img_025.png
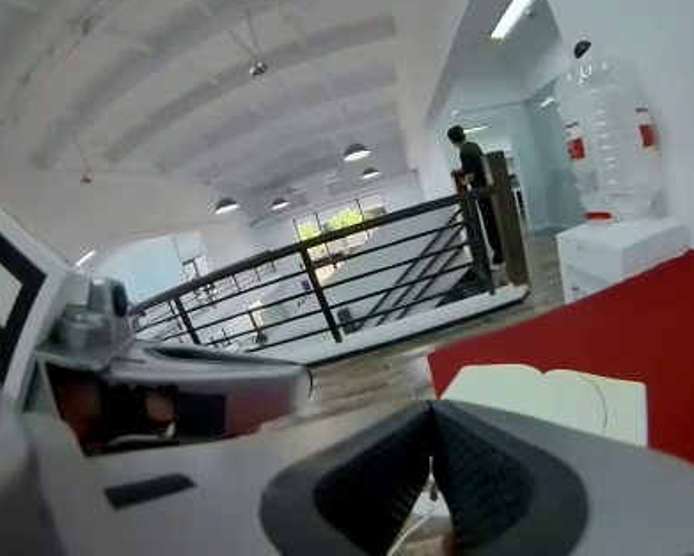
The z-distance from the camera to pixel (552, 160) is 3.3 meters.
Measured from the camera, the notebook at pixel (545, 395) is 0.3 meters away.
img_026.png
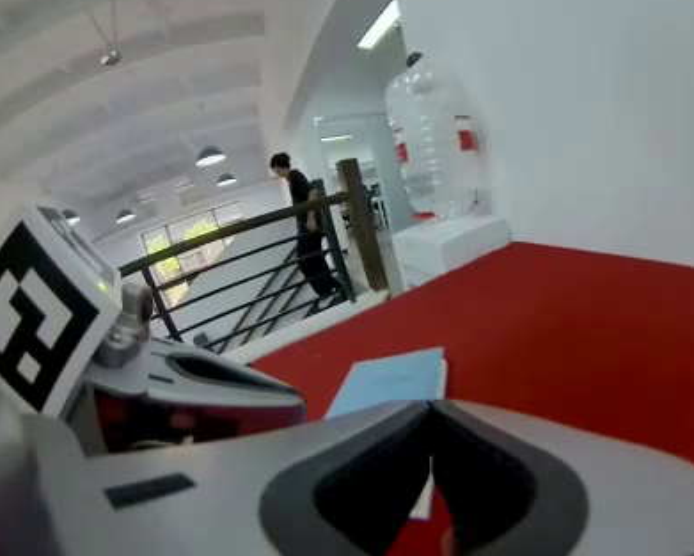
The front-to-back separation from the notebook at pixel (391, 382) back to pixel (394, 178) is 4.6 meters.
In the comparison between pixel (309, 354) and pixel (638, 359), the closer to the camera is pixel (638, 359).
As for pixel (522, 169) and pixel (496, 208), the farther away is pixel (496, 208).
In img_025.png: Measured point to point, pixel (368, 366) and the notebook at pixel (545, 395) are 1.9 meters apart.
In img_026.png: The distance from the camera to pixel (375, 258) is 2.4 meters.
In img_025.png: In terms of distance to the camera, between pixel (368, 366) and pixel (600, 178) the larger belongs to pixel (368, 366).
